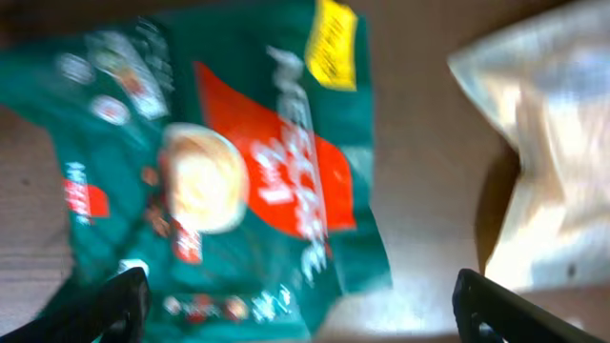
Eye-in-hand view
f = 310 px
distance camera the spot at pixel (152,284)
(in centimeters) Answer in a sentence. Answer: Relative to the camera, the spot at pixel (152,284) sits at a depth of 18.3 centimeters.
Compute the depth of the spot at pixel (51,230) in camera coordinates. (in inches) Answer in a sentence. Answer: The spot at pixel (51,230) appears at a camera distance of 9.5 inches.
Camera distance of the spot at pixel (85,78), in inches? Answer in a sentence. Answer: The z-distance from the camera to the spot at pixel (85,78) is 6.4 inches.
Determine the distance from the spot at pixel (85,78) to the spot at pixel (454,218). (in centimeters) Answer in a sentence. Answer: The 3D distance between the spot at pixel (85,78) and the spot at pixel (454,218) comes to 27.5 centimeters.
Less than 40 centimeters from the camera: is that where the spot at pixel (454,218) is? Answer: Yes
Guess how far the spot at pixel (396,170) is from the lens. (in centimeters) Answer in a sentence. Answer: The camera is separated from the spot at pixel (396,170) by 25.2 centimeters.
